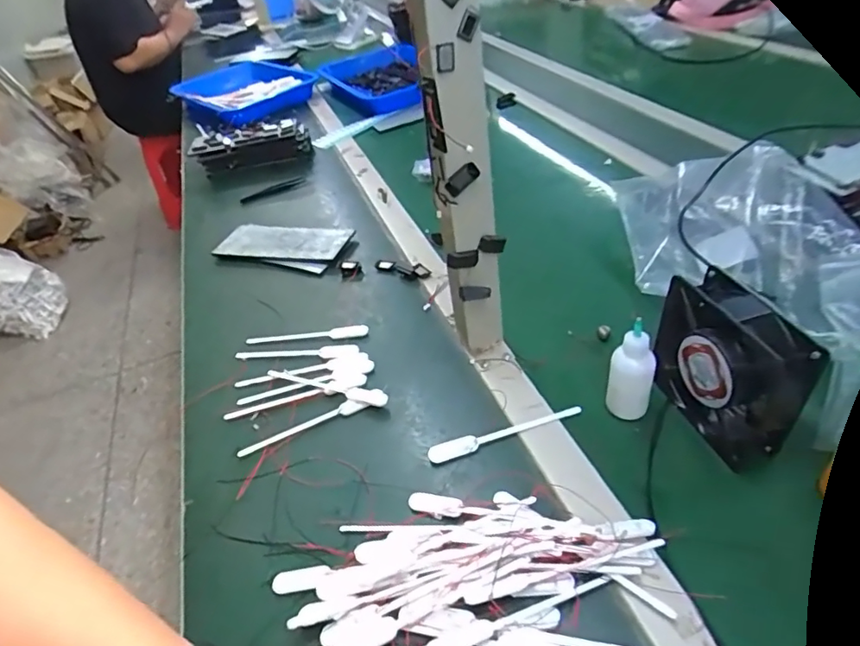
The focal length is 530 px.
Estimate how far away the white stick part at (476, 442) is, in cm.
48.6
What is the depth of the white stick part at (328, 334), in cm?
62.7
